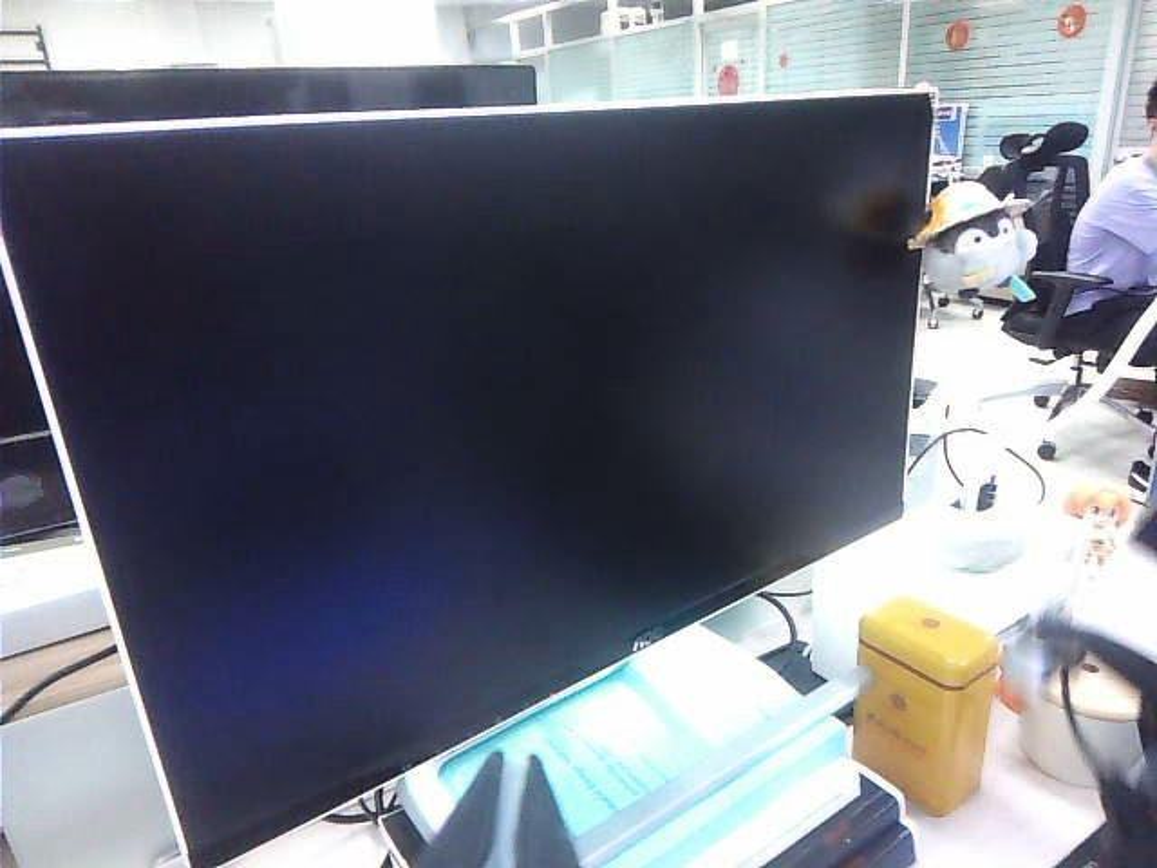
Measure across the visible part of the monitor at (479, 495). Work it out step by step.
Actual span ≈ 30.7 cm
Edges: (463, 116), (489, 727)
Span in pixels = √((489 − 463)² + (727 − 116)²) = 612 px
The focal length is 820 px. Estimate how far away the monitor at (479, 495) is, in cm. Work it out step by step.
Distance = focal length × actual span / span in pixels = 820 × 30.7 / 612 = 41.1 cm
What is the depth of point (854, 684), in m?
0.586
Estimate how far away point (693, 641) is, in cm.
64.5
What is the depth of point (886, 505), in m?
0.606
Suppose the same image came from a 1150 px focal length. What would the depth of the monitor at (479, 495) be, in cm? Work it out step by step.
Distance = focal length × actual span / span in pixels = 1150 × 30.7 / 612 = 57.7 cm
